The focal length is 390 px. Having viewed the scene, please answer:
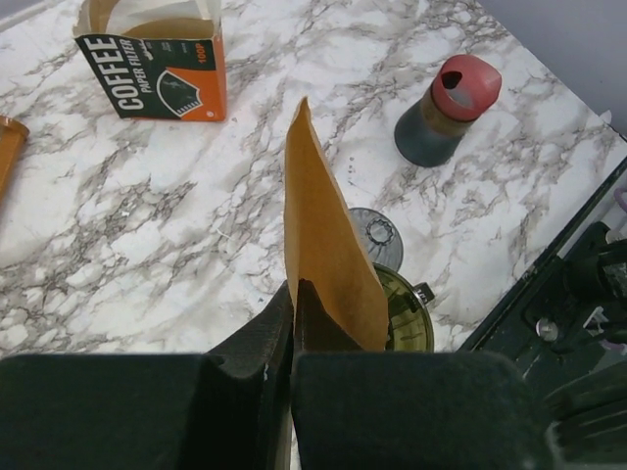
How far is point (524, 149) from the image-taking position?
0.57m

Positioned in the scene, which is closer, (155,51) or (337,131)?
(155,51)

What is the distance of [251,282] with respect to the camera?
465 mm

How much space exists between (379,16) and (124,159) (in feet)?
1.44

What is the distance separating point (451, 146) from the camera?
19.63 inches

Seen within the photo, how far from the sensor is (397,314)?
29.2 cm

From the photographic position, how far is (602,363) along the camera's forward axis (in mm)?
501

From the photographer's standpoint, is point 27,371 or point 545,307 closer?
point 27,371

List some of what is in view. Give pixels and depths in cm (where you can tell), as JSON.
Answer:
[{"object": "dripper", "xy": [409, 315], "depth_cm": 28.3}, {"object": "filter", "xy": [328, 240]}, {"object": "red-capped grey jar", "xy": [446, 110], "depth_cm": 43.6}]

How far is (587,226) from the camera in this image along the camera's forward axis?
1.821 ft

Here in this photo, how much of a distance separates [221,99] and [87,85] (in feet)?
0.62

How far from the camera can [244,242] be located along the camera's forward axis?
47.6 centimetres

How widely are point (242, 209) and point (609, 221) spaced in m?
0.53

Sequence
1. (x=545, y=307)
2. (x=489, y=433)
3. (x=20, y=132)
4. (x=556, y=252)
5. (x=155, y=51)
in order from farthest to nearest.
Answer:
(x=556, y=252)
(x=545, y=307)
(x=20, y=132)
(x=155, y=51)
(x=489, y=433)

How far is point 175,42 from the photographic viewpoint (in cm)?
38.4

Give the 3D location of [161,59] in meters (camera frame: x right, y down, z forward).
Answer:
(-0.165, -0.192, 0.405)

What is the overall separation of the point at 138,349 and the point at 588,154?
2.265ft

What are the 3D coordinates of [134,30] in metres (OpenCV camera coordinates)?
(-0.180, -0.207, 0.376)
